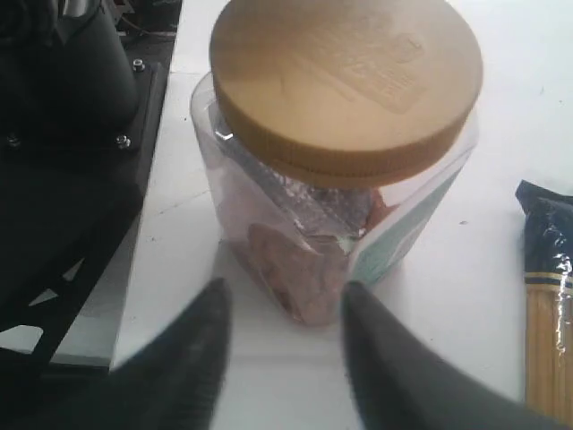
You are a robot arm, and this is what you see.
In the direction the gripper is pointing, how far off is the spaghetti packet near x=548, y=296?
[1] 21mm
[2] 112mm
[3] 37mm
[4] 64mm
[2]

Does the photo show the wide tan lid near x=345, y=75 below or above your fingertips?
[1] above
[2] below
[1]

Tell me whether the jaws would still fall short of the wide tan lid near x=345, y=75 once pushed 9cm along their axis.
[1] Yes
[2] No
[2]

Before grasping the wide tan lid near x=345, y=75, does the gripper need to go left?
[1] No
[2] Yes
[1]

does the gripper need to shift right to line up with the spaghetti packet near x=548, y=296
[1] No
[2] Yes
[2]

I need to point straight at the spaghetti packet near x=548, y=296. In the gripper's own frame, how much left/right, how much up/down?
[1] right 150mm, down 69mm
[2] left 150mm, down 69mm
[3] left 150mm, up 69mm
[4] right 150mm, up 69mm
[1]

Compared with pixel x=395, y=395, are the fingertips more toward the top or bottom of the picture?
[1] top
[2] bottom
[1]

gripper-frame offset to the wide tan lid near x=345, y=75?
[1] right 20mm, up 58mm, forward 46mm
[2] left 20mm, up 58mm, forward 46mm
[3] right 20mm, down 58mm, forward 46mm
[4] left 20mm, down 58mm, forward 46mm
[1]

